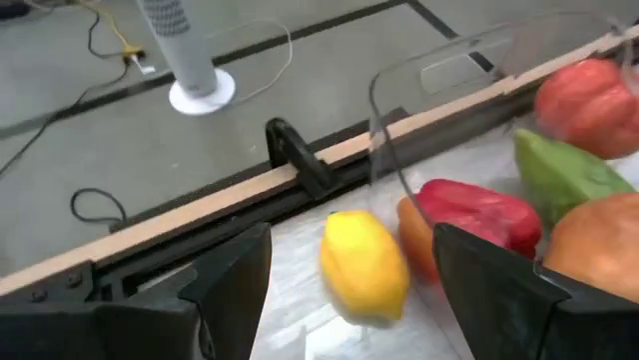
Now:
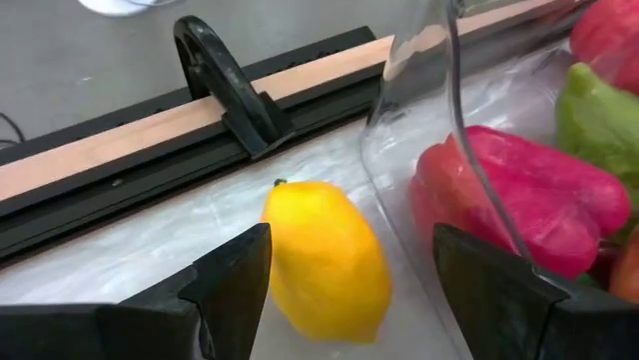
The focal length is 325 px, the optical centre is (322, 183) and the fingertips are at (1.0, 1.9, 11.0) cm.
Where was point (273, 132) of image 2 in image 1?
[328, 183]
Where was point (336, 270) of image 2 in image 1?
[369, 266]
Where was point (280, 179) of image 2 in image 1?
[333, 211]
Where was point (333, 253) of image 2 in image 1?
[366, 255]
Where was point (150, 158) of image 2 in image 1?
[248, 205]
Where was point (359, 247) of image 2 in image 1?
[383, 250]
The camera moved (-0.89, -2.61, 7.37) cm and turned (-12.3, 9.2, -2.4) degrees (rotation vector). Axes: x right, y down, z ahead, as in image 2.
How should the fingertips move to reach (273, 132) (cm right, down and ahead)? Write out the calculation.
Match in image 1: (328, 183)
Lens distortion: small
With the camera's turn undone = (328, 183) rotated by (12.3, -9.2, 2.4) degrees = (276, 111)
Shift in y = 111 - 132 = -21 px
Pixels from centre = 111 - 183 = -72 px
Depth = (focal length * move down - pixels from centre * move ahead) / shift = (325 * (-2.61) - (-72) * 7.37) / (-21) = (-848.25 - (-530.64)) / (-21) = -317.61 / (-21) = 15.1 cm
Right of the camera = (x - centre x) * depth / focal length = (273 - 322) * 15.1 / 325 = -2.3 cm
Down from the camera = (y - centre y) * depth / focal length = (132 - 183) * 15.1 / 325 = -2.4 cm
From the fingertips = (right, down, depth) - fingertips = (-2.3, -2.4, 15.1) - (1.0, 1.9, 11.0) = (-3.3, -4.3, 4.1) cm
Between the fingers? no
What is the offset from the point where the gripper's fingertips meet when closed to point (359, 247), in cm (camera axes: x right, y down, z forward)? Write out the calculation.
Match in image 1: (383, 250)
Lens distortion: small
With the camera's turn undone = (383, 250) rotated by (12.3, -9.2, 2.4) degrees = (328, 180)
Shift in y = 180 - 247 = -67 px
Pixels from centre = 180 - 183 = -3 px
Depth = (focal length * move down - pixels from centre * move ahead) / shift = (325 * (-2.61) - (-3) * 7.37) / (-67) = (-848.25 - (-22.11)) / (-67) = -826.14 / (-67) = 12.3 cm
Right of the camera = (x - centre x) * depth / focal length = (359 - 322) * 12.3 / 325 = 1.4 cm
Down from the camera = (y - centre y) * depth / focal length = (247 - 183) * 12.3 / 325 = 2.4 cm
From the fingertips = (right, down, depth) - fingertips = (1.4, 2.4, 12.3) - (1.0, 1.9, 11.0) = (0.4, 0.5, 1.3) cm
Between the fingers? maybe
